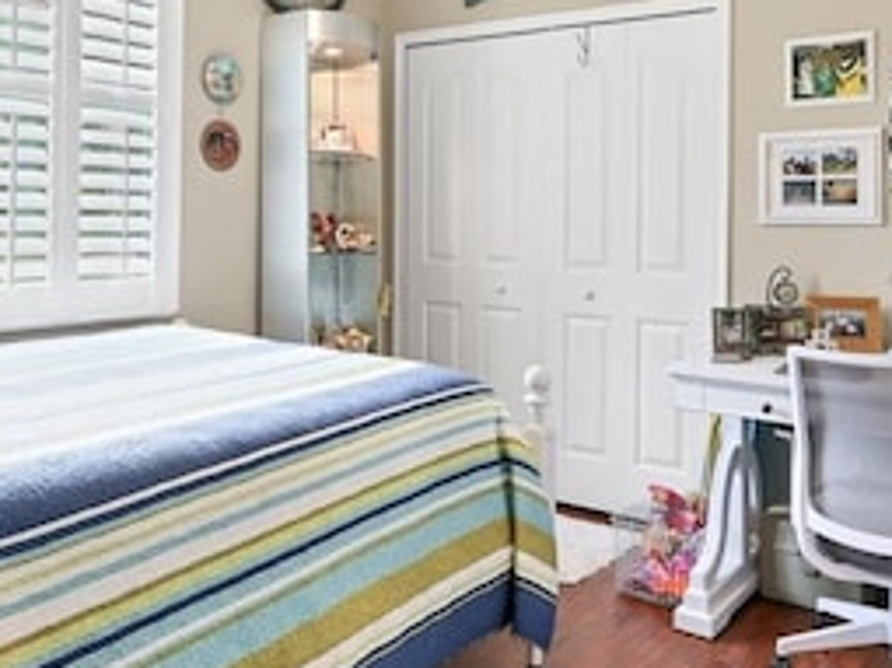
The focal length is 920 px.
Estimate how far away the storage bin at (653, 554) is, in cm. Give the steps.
Endpoints: (658, 484), (658, 606)
True span ≈ 39.2 cm
Apparent span = 606 − 484 = 122 px
Depth = focal length × true span / apparent span = 920 × 39.2 / 122 = 295.6 cm
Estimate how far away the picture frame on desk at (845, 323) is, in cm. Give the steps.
Endpoints: (808, 322), (884, 322)
True span ≈ 25.2 cm
Apparent span = 884 − 808 = 76 px
Depth = focal length × true span / apparent span = 920 × 25.2 / 76 = 305.1 cm
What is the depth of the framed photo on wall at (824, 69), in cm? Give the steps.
Endpoints: (784, 69), (875, 69)
True span ≈ 31.7 cm
Apparent span = 875 − 784 = 91 px
Depth = focal length × true span / apparent span = 920 × 31.7 / 91 = 320.5 cm
